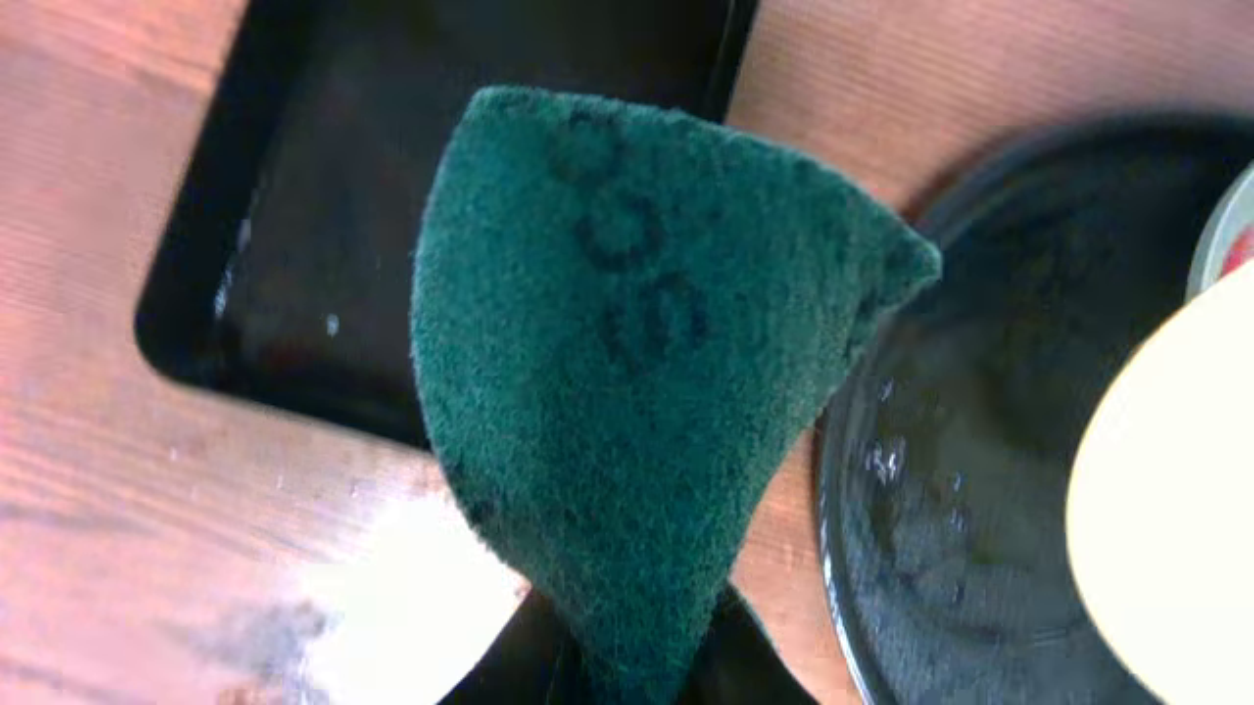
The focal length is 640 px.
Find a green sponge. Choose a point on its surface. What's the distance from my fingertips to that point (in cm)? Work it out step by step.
Where the fingertips would meet: at (626, 578), depth ≈ 9.5 cm
Green sponge: at (663, 273), depth ≈ 6.2 cm
Forward = object depth - fingertip depth = 6.2 - 9.5 = -3.3 cm
Right of the fingertips ≈ 0.4 cm
Down from the fingertips ≈ -4.2 cm
Distance = sqrt(forward^2 + right^2 + down^2) = sqrt((-3.3)^2 + 0.4^2 + (-4.2)^2) = 5.4 cm
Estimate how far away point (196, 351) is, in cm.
25.1
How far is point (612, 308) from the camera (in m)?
0.062
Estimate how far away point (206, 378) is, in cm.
24.3
